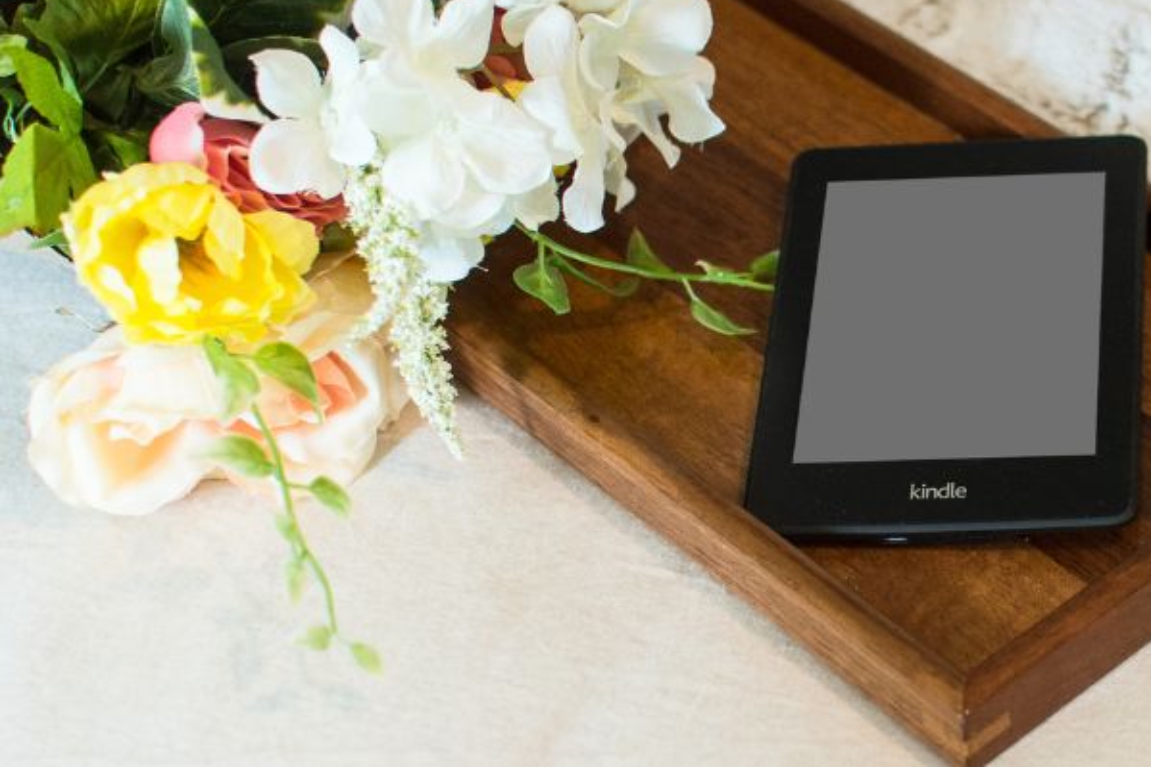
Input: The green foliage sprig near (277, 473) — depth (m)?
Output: 0.885
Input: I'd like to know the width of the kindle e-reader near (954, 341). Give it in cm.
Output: 13.5
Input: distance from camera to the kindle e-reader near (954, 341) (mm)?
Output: 991
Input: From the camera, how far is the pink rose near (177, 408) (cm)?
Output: 95.9
